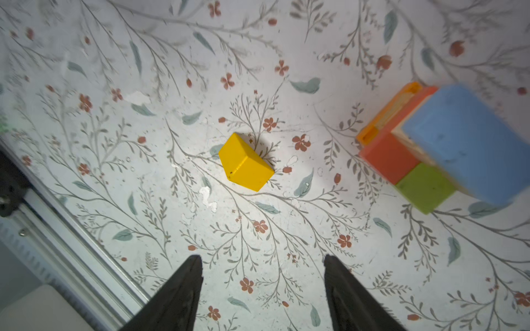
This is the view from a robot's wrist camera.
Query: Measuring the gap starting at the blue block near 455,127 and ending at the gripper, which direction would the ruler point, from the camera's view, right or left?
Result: left
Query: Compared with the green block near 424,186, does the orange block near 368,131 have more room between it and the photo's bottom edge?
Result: yes
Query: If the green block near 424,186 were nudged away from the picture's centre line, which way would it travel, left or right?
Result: right
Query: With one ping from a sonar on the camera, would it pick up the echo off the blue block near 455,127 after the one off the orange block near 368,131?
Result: no
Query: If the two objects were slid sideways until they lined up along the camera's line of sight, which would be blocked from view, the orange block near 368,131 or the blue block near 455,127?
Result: the orange block
